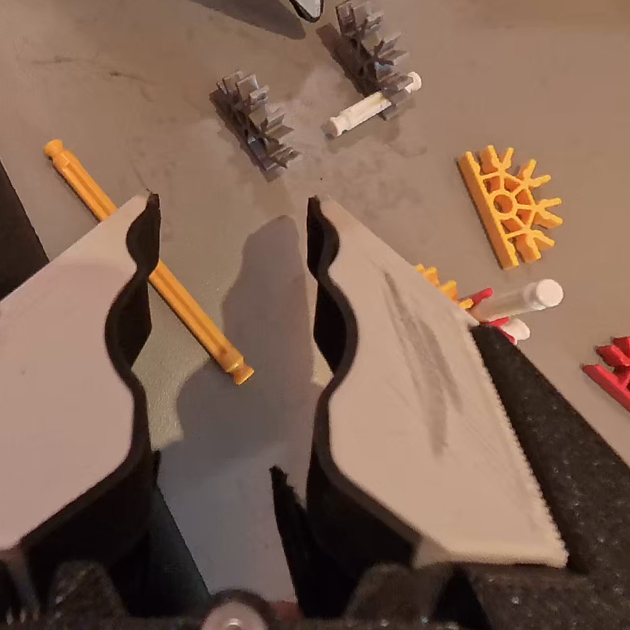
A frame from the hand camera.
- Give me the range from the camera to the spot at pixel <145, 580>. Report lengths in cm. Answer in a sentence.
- The camera is separated from the spot at pixel <145, 580> by 13.4 cm.
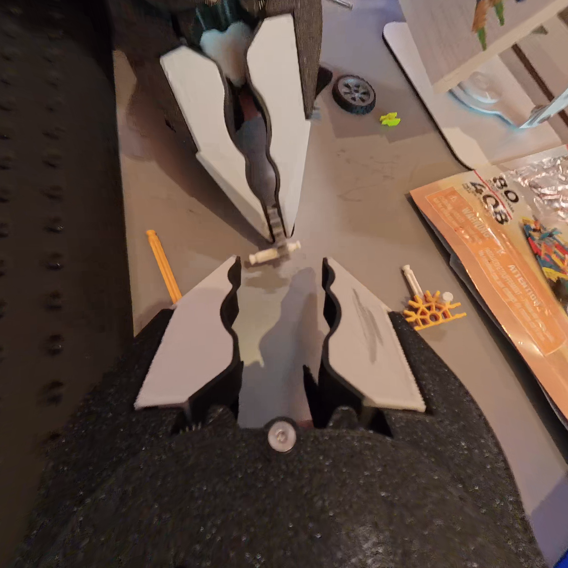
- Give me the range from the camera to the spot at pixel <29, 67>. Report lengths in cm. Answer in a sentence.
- The camera is separated from the spot at pixel <29, 67> by 15.7 cm.
